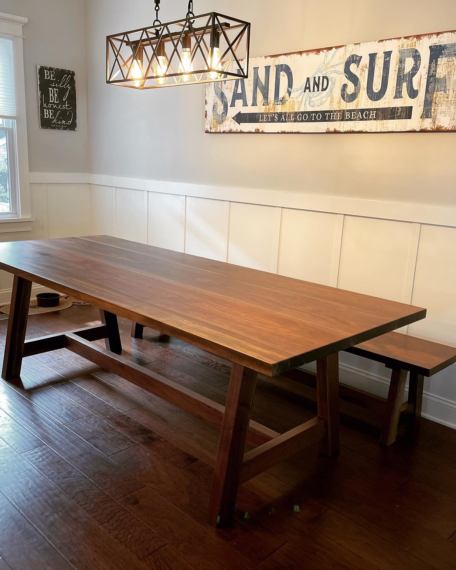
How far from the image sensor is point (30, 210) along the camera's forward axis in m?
4.44

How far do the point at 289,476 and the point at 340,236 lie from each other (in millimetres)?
1398

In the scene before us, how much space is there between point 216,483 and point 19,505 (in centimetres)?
74

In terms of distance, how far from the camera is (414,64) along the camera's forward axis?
255 centimetres

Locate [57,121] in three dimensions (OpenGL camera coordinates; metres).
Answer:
(-1.52, 1.45, -4.52)

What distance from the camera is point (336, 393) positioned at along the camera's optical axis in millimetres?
2293

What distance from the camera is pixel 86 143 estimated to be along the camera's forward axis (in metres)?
4.79

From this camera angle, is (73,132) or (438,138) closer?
(438,138)

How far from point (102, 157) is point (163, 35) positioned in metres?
2.67

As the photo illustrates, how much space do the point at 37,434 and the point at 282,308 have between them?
4.32 feet

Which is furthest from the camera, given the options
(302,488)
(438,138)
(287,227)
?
(287,227)

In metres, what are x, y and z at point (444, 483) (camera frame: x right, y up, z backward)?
(0.92, -0.84, -2.20)

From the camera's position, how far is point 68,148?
4664 millimetres

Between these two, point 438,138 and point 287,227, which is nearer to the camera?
point 438,138

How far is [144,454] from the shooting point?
2.25m

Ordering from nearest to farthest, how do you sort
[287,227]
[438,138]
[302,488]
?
1. [302,488]
2. [438,138]
3. [287,227]

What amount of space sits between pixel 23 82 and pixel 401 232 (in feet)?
10.9

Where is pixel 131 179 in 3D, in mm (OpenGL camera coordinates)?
(-826, 907, -4370)

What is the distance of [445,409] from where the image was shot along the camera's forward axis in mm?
2704

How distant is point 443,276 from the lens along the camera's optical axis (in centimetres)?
259

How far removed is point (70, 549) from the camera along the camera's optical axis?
1.68 m

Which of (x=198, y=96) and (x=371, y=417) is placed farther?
(x=198, y=96)

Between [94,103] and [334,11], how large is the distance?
2.58 metres
